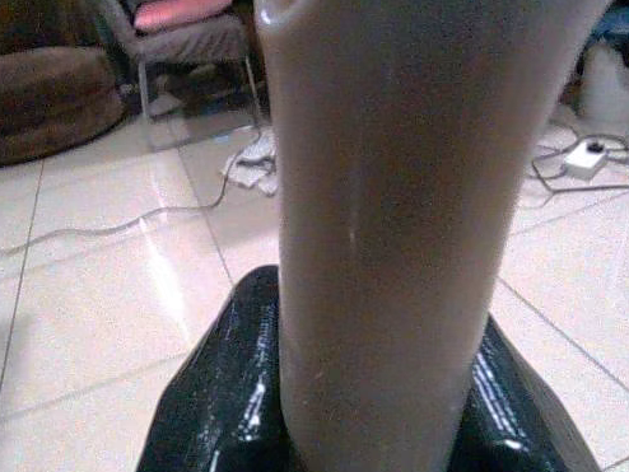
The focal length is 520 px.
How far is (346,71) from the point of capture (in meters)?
0.052

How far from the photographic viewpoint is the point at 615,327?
94.2cm

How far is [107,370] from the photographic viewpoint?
3.338ft

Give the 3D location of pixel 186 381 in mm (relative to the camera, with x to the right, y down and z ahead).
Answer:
(-15, 17, 62)

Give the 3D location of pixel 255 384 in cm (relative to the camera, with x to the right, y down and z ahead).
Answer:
(-0.6, 1.6, 5.6)

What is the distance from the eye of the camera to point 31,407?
968 mm

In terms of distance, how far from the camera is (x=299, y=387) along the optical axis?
56 millimetres

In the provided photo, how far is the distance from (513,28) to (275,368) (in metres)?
0.043

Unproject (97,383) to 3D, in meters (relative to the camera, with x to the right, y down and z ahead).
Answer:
(-0.423, 0.288, 0.996)

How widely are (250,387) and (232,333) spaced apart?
1.0 cm

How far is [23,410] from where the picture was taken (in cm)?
96.5

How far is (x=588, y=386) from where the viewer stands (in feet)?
2.819

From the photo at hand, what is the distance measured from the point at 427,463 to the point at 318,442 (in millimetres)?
13

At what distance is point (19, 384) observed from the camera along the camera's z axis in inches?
40.15

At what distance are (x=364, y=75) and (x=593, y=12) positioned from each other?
0.103 ft

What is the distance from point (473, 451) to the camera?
57mm

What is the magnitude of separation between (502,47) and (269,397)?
42 millimetres
